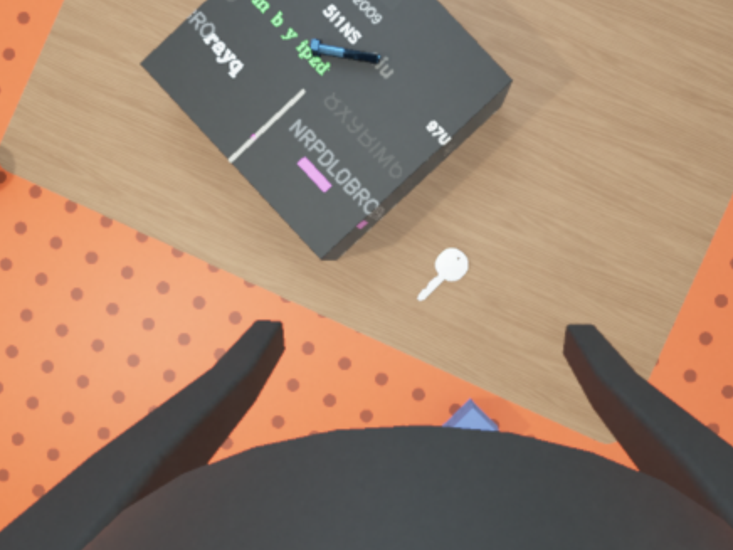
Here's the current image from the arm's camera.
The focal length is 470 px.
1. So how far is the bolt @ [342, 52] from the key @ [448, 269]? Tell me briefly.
Close to 199 millimetres.
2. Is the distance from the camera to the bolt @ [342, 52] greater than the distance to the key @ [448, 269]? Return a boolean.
False
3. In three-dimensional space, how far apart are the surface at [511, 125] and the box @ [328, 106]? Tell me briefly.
167 millimetres
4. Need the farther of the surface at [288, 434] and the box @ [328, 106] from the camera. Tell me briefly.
The surface at [288, 434] lies farther out.
